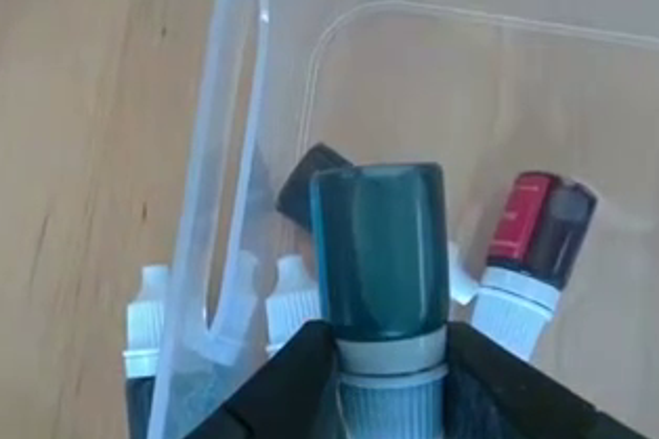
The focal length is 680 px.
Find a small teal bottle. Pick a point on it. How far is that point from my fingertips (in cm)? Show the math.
Where the fingertips would meet: pixel (384, 375), depth: about 10.9 cm
Small teal bottle: pixel (376, 204), depth: about 9.2 cm
Ahead = object depth - fingertip depth = 9.2 - 10.9 = -1.7 cm
Right of the fingertips: about -0.3 cm
Down from the fingertips: about -2.6 cm
Total distance = sqrt(ahead^2 + right^2 + down^2) = sqrt((-1.7)^2 + (-0.3)^2 + (-2.6)^2) = 3.1 cm
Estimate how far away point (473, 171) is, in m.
0.171
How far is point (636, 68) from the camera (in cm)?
17.6
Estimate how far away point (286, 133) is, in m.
0.171
